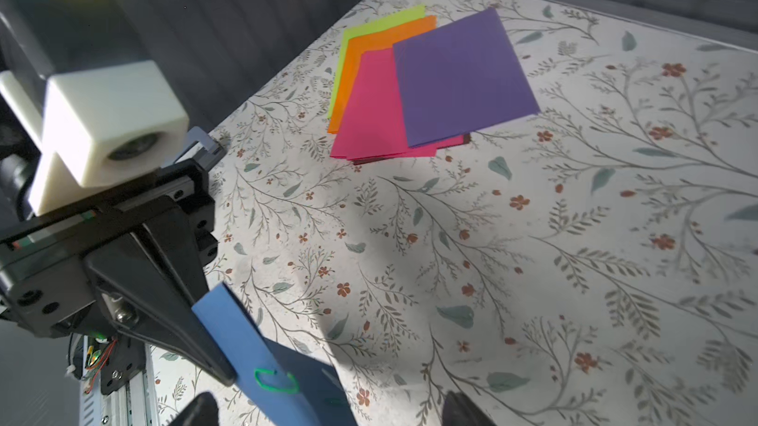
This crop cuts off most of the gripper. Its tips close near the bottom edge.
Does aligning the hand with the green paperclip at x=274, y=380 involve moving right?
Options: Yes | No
No
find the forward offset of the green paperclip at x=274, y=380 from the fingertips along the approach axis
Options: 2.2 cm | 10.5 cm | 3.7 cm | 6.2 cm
2.2 cm
